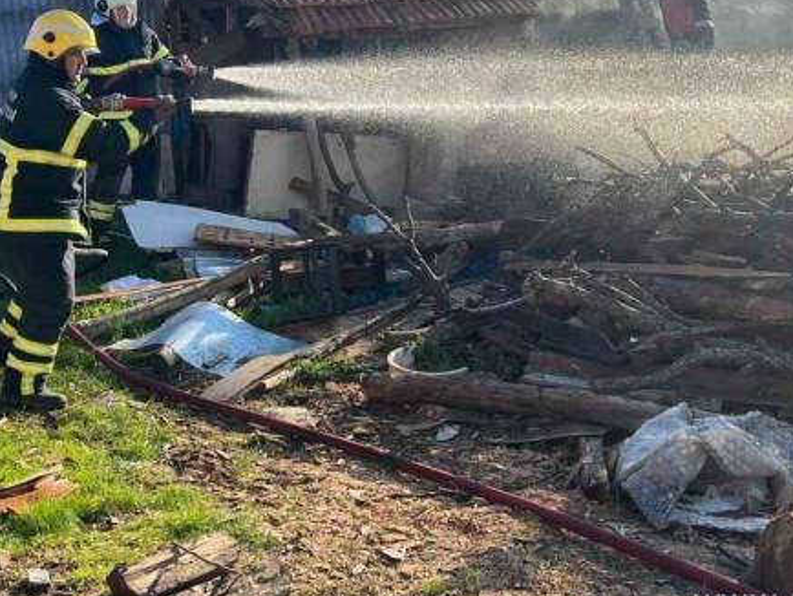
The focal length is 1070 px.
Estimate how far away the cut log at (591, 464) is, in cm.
495.3
